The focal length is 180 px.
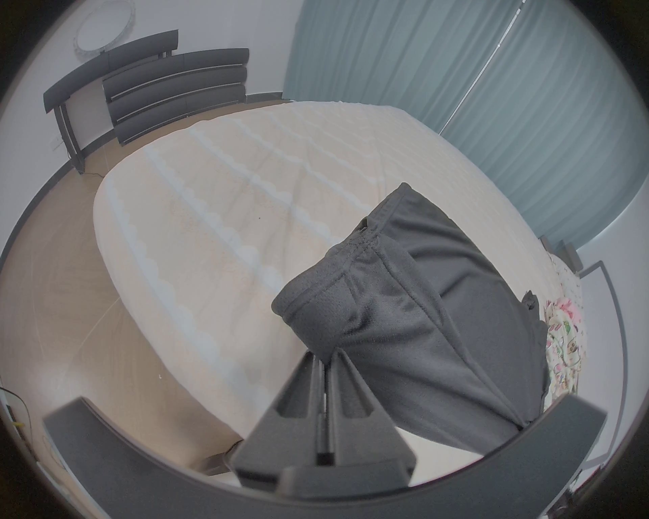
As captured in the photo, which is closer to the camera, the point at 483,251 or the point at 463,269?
the point at 463,269

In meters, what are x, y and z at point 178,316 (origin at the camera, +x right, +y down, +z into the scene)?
(-0.116, 0.046, 0.112)

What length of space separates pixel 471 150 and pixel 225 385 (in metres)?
1.739

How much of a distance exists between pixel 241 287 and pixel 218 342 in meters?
0.048

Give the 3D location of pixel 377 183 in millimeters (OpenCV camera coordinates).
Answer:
(87, -124, 268)

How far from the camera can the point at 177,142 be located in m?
0.190

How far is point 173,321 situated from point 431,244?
28.6 cm

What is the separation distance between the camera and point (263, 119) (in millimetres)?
281

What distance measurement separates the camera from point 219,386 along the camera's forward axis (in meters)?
0.103

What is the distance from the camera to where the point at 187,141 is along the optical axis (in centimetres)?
19.7

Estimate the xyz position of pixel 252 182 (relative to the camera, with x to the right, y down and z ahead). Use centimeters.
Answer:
(-8.7, -9.4, 19.7)

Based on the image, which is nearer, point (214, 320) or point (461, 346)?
point (214, 320)

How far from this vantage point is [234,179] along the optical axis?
19.1 centimetres

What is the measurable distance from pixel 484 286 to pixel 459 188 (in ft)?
1.100

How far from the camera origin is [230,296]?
13.1 centimetres

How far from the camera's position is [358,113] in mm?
473

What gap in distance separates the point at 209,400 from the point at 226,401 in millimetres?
14

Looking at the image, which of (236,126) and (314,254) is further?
(236,126)

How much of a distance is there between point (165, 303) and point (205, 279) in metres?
0.042

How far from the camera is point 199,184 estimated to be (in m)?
0.173

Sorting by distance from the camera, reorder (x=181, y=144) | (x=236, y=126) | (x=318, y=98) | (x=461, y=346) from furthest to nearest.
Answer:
(x=318, y=98) > (x=236, y=126) > (x=181, y=144) > (x=461, y=346)

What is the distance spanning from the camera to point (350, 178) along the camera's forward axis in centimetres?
25.7

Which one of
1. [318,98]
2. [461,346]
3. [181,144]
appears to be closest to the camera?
[461,346]
